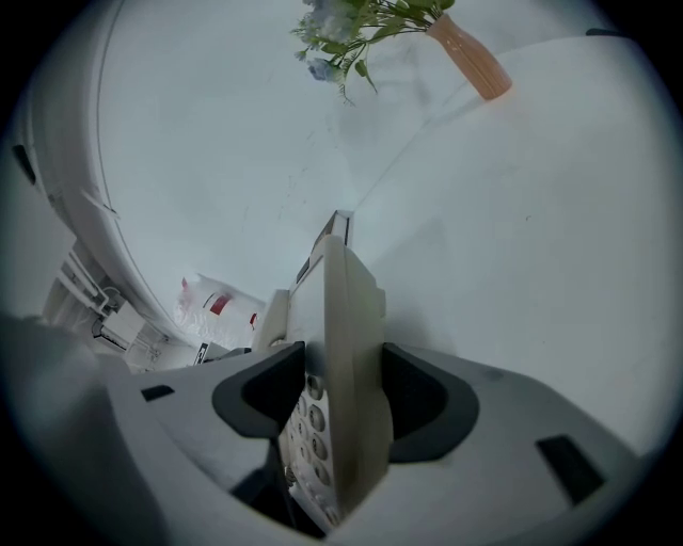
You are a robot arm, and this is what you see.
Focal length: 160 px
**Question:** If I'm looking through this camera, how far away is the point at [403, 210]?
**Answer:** 22.4 centimeters

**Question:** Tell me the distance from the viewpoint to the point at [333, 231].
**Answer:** 37.2 centimeters

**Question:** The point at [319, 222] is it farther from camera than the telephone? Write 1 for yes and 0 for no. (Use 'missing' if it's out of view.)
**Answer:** 1

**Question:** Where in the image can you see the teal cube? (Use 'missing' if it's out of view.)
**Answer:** missing

